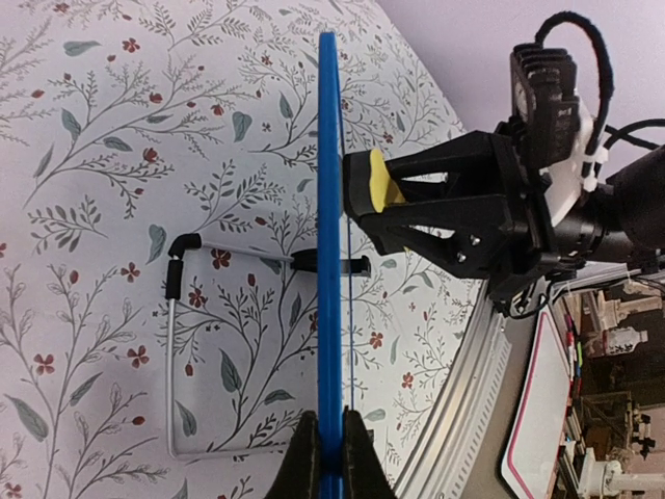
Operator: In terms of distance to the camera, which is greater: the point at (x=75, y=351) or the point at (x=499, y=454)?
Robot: point at (x=499, y=454)
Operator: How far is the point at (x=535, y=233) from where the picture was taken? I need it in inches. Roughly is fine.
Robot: 7
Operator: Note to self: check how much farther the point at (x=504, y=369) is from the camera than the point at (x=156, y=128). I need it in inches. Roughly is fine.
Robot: 10
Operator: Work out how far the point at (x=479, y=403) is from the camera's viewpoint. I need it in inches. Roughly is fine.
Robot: 17
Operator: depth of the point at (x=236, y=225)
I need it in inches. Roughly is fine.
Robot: 10
